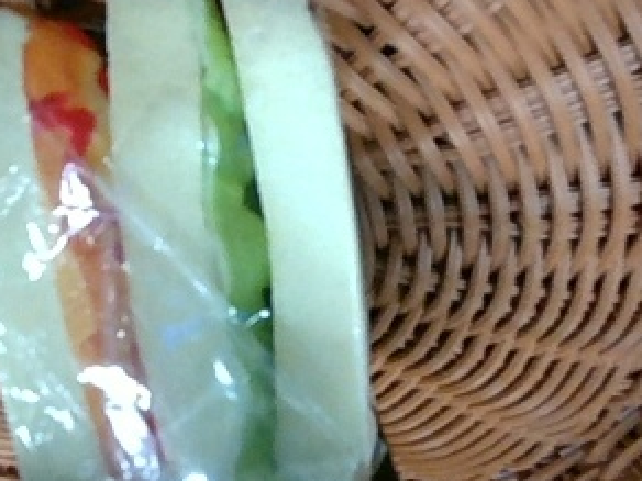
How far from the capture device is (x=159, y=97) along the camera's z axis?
0.338ft

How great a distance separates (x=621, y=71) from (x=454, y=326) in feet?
0.198

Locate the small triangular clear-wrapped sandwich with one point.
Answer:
(172, 334)

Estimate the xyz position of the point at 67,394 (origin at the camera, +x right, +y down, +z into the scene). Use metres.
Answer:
(-0.032, 0.019, 0.108)

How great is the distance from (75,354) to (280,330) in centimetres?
2.6

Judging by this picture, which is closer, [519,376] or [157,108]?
[157,108]

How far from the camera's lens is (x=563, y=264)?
15.4 cm

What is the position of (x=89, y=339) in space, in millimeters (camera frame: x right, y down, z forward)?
(-29, 12, 107)

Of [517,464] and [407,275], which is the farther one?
[517,464]

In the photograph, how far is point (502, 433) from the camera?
196 mm

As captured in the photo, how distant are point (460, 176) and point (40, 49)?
7.0 cm

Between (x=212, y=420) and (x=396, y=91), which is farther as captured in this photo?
(x=396, y=91)

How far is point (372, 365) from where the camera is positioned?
0.179m

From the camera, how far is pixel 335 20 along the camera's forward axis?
0.408ft

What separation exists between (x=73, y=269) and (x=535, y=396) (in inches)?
4.38

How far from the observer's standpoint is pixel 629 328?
16.6 centimetres

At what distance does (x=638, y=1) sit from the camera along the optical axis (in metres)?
0.122

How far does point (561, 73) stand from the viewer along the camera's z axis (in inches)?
5.13
